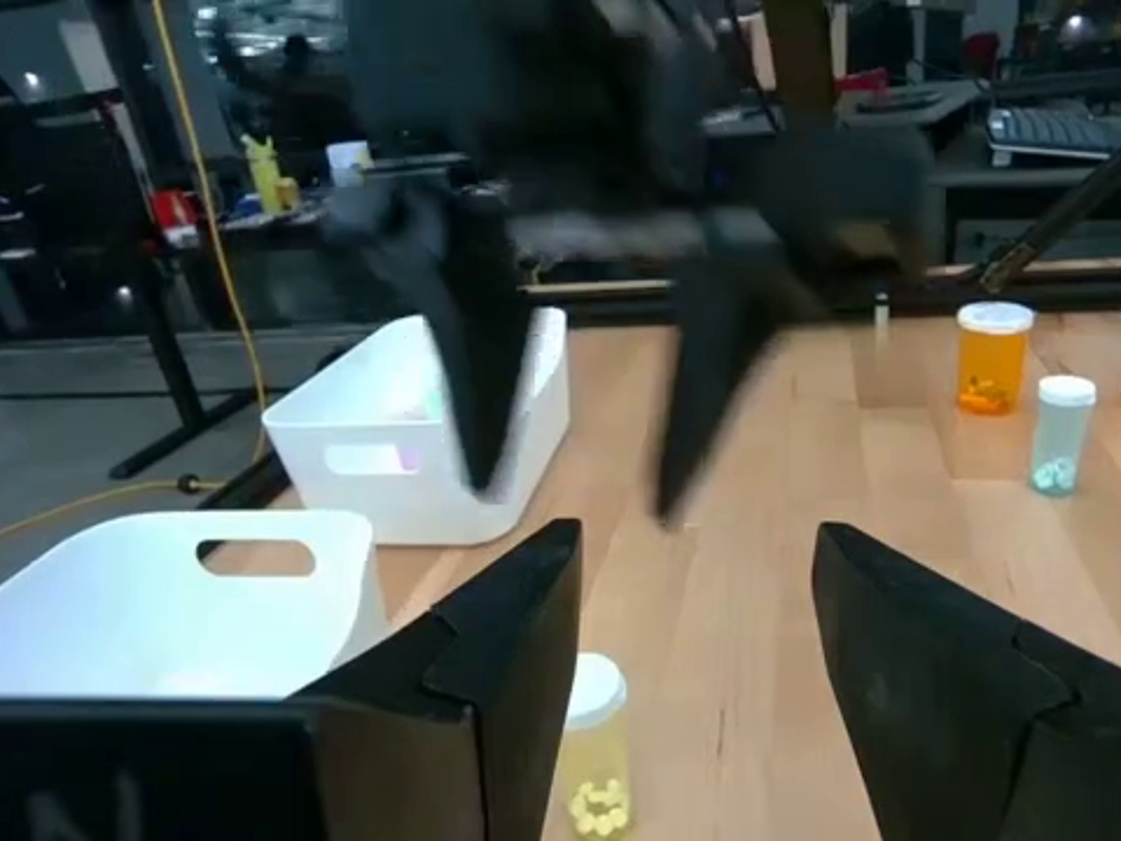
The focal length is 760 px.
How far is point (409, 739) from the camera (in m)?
0.046
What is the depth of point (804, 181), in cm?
18.2
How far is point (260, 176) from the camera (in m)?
2.280
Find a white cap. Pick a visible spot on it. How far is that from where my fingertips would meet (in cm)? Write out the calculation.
Where the fingertips would meet: pixel (704, 560), depth ≈ 11.0 cm
White cap: pixel (599, 687), depth ≈ 24.4 cm
Ahead = object depth - fingertip depth = 24.4 - 11.0 = 13.4 cm
Right of the fingertips ≈ -2.2 cm
Down from the fingertips ≈ 6.5 cm
Straight-line distance = √(ahead² + right² + down²) = √(13.4² + (-2.2)² + 6.5²) = 15.1 cm
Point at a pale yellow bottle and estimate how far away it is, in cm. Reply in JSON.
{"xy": [594, 744], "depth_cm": 24.6}
